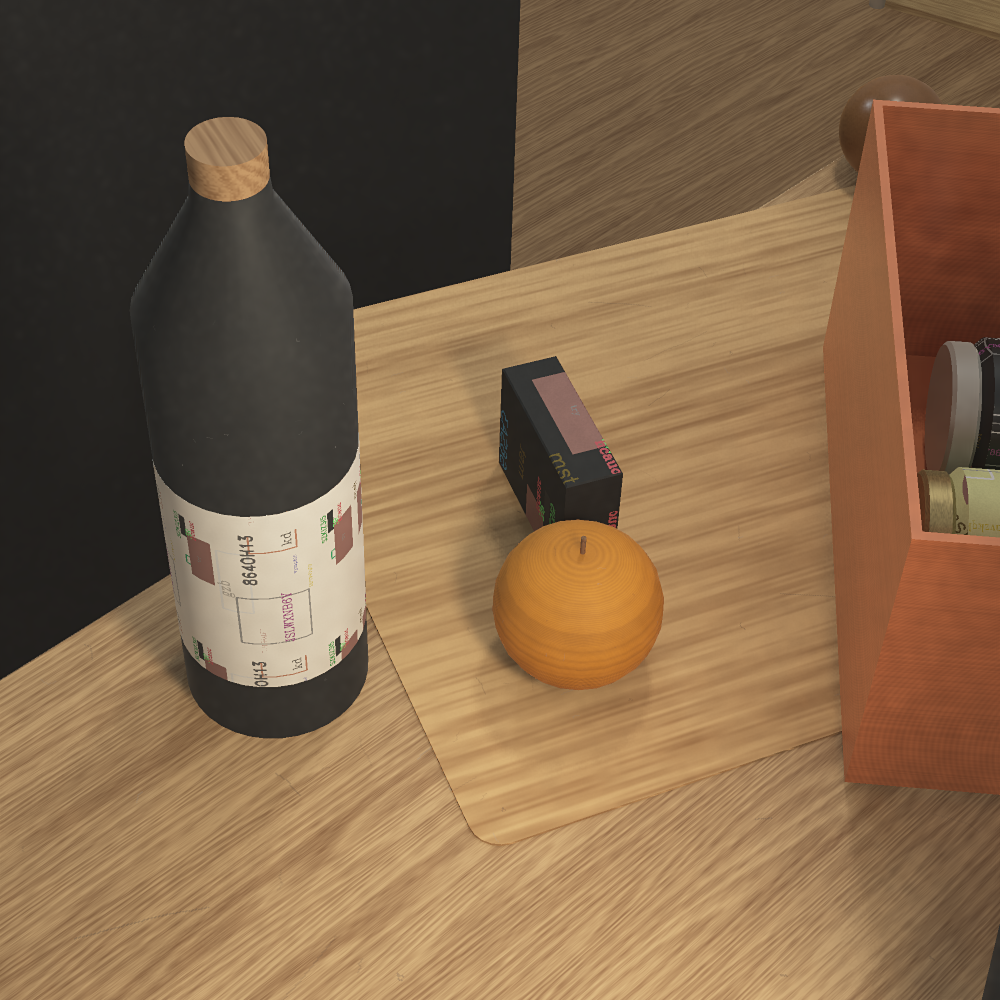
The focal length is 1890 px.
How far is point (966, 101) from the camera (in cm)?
238.7
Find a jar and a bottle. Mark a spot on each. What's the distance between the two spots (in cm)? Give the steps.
Jar: at (964, 407), depth ≈ 95.1 cm
Bottle: at (255, 445), depth ≈ 74.7 cm
Offset in the image plane ≈ 33.1 cm
Depth offset = 95.1 - 74.7 = 20.4 cm
Distance = √(offset in the image plane² + depth offset²) = √(33.1² + 20.4²) = 38.9 cm
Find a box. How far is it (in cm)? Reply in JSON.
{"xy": [554, 449], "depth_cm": 92.4}
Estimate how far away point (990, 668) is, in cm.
81.0
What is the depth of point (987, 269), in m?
1.027
